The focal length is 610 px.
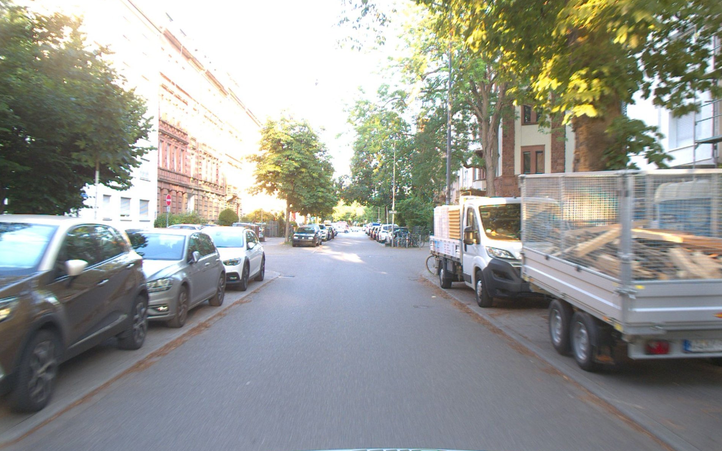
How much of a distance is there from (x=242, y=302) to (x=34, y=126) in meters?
5.47

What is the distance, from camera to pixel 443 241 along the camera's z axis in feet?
52.6

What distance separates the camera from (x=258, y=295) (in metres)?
14.3

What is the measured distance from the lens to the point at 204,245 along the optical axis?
11085mm

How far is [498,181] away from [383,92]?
53.6 feet

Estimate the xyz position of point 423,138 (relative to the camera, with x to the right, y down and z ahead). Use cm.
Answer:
(462, -617, 4541)

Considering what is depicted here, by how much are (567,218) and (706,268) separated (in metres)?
1.56

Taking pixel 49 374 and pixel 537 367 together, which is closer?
pixel 49 374

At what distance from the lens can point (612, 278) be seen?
594 cm

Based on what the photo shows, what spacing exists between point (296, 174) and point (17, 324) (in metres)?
42.4

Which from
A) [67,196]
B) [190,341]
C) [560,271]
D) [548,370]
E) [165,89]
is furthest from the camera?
[165,89]

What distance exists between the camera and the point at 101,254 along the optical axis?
6691mm

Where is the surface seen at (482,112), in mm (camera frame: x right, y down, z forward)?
(8337, -7361, 41833)

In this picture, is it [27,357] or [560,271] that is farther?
[560,271]

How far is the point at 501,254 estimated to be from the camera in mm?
11801

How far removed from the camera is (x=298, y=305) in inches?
478

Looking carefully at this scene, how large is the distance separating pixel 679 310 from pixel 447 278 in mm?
10503

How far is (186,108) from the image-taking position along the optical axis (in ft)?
176

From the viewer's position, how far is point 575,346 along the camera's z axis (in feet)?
23.9

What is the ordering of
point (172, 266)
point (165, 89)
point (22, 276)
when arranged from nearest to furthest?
point (22, 276) < point (172, 266) < point (165, 89)

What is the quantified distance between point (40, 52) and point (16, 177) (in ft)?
20.1

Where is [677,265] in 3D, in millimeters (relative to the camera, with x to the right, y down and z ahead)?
(3223, 384, 6213)

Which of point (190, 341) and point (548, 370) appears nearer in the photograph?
point (548, 370)
